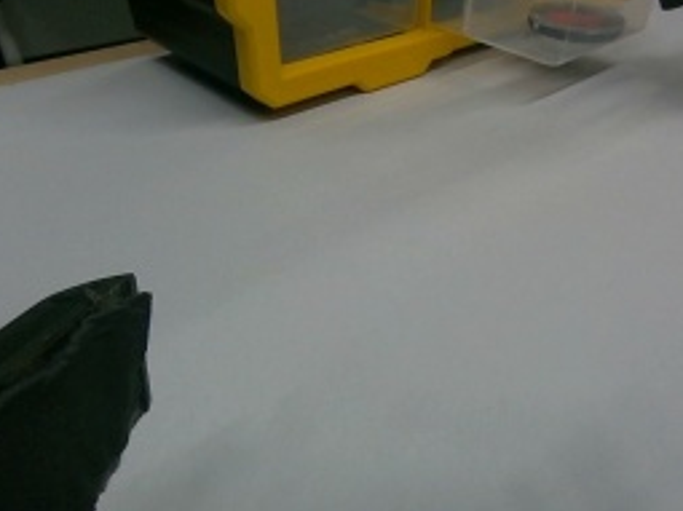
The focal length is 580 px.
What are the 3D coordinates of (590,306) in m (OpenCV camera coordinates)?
(0.089, 0.018, 0.200)

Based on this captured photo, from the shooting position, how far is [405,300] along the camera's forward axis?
0.670 ft

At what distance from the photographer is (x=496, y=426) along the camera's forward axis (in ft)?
0.526

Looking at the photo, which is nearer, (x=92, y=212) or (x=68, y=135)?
(x=92, y=212)

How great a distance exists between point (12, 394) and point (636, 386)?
16.8 centimetres

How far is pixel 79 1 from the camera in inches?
60.16

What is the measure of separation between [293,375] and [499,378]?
2.49 inches

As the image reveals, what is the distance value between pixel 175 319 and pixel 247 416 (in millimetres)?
50

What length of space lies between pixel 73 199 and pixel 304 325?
5.20 inches

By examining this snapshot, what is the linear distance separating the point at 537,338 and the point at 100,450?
147 millimetres

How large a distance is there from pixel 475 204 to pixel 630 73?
0.216 metres

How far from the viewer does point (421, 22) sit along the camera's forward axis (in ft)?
1.229

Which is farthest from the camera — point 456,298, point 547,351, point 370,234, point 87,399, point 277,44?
point 277,44

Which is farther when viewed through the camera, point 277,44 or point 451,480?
point 277,44

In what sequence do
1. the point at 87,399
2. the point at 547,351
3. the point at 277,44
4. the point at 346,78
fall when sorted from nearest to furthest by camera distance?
the point at 87,399, the point at 547,351, the point at 277,44, the point at 346,78

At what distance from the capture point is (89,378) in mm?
75

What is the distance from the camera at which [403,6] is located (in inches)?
14.21

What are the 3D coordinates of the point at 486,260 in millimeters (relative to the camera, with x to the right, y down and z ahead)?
(56, 2, 223)

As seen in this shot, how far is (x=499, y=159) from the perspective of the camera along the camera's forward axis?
0.288m

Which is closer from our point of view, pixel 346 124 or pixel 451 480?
pixel 451 480

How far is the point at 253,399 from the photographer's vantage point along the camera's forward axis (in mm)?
170

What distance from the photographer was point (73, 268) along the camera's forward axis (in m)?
0.221

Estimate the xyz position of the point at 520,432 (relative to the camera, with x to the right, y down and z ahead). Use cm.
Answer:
(5.1, 5.0, 15.9)
